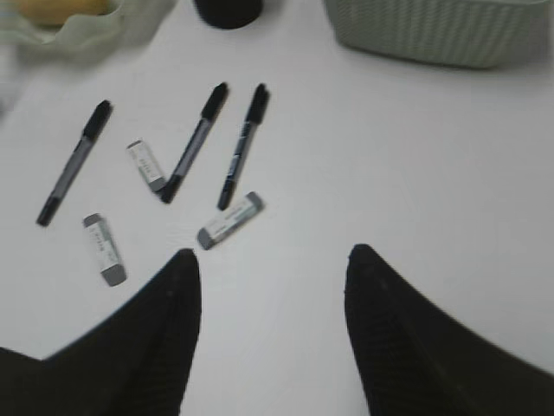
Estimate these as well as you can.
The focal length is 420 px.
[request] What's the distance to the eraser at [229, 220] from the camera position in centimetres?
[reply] 34.3 centimetres.
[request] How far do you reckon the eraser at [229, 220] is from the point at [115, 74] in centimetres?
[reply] 20.9 centimetres.
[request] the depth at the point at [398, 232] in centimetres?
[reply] 33.1 centimetres.
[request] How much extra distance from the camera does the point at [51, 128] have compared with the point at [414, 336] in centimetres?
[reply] 33.3 centimetres.
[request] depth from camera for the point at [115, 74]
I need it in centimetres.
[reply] 43.2 centimetres.
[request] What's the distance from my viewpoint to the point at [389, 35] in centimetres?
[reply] 38.2 centimetres.
